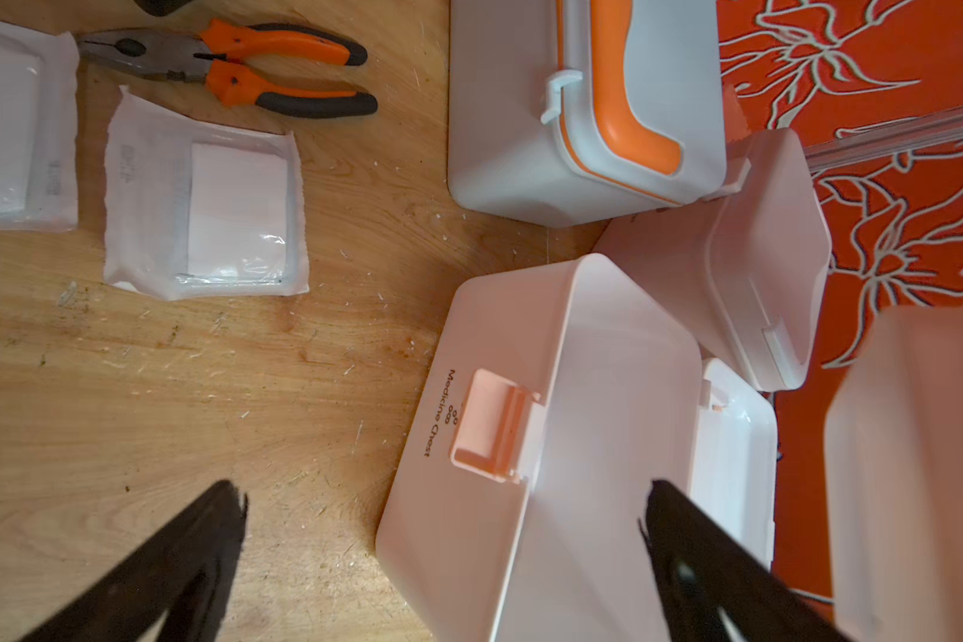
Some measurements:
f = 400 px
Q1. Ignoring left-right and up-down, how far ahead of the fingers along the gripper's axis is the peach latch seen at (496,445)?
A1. 8.3cm more.

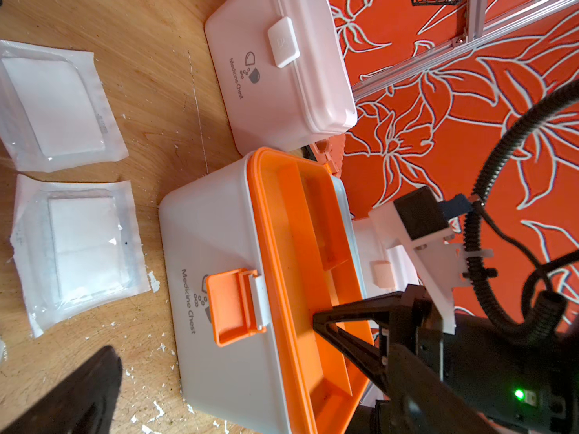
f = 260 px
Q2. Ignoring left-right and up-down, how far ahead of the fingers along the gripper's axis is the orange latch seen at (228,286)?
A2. 8.2cm more.

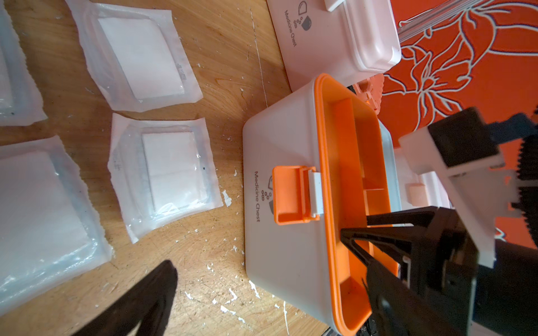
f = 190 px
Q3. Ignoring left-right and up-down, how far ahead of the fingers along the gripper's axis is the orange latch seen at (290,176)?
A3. 7.8cm more.

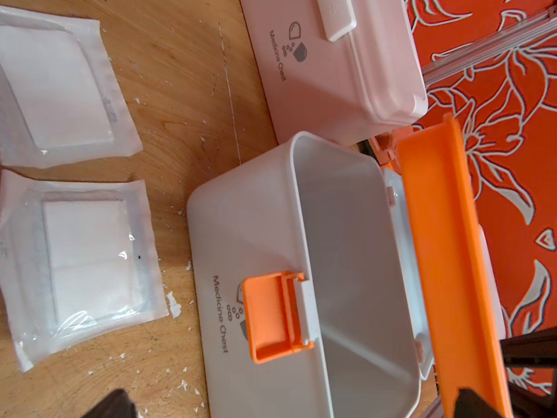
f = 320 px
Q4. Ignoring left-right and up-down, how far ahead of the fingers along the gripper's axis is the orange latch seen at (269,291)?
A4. 8.9cm more.

